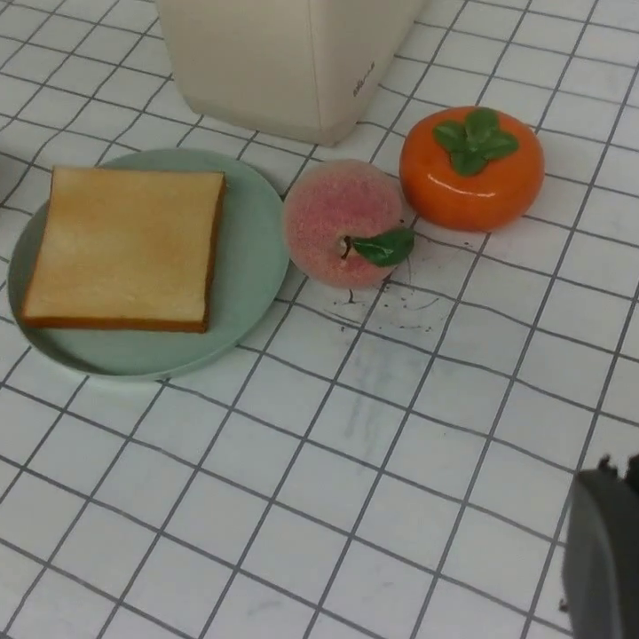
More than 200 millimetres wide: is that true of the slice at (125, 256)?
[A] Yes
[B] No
B
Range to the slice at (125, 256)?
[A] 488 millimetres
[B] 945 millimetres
A
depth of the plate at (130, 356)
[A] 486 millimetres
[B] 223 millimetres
A
